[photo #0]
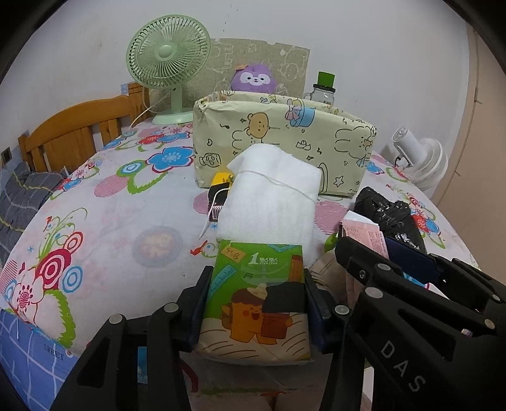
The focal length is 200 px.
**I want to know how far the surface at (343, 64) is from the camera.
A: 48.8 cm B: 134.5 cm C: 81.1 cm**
A

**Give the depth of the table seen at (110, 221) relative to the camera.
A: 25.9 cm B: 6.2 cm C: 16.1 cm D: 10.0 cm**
C

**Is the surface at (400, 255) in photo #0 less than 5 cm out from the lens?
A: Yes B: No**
B

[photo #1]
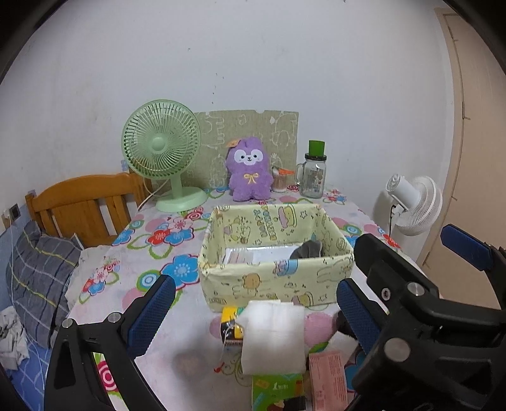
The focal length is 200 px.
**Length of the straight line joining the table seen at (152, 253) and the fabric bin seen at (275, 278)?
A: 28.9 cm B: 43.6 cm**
A

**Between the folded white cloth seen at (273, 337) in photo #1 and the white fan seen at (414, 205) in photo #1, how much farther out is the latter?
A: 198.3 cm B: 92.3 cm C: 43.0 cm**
C

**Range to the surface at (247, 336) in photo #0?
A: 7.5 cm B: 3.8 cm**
A

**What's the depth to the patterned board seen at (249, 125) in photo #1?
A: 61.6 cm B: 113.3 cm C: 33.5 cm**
A

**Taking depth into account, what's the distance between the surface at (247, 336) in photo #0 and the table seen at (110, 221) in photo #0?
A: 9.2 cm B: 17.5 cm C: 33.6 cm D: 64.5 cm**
B

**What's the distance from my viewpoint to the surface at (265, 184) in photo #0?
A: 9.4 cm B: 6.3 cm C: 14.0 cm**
C

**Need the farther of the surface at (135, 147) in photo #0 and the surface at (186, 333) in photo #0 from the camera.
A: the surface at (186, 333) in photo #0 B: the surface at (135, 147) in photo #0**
B

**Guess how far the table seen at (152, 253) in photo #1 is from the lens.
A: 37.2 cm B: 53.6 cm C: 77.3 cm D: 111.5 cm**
A

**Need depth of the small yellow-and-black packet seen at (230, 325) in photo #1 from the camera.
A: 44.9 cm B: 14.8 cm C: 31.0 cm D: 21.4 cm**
D

